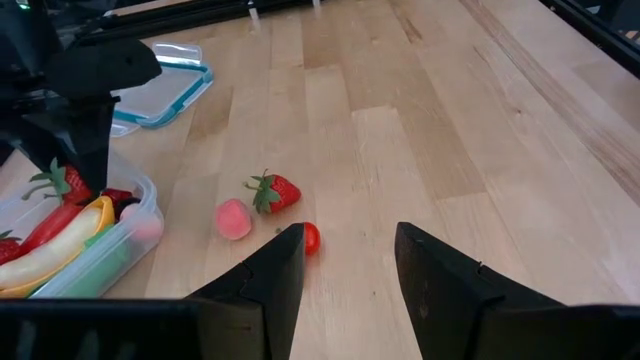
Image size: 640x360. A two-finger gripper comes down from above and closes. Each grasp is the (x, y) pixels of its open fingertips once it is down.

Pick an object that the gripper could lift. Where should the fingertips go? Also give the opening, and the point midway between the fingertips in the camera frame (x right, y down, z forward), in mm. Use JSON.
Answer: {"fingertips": [[239, 191], [315, 210]], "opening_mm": 76, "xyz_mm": [-41, 15, 281]}

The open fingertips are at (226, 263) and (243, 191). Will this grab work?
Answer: Yes

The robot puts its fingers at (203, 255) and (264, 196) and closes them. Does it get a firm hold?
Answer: No

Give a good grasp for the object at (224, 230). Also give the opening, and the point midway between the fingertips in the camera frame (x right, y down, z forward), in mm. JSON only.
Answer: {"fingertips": [[230, 197], [245, 256]], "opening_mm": 64, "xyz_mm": [-72, 35, 272]}

